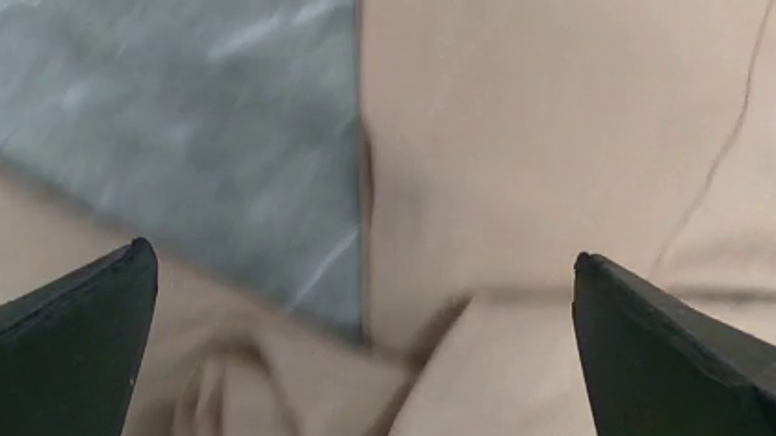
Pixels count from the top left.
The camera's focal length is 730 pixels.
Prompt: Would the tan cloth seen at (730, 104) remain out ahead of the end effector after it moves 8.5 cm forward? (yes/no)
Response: Yes.

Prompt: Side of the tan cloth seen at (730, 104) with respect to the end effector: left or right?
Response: right

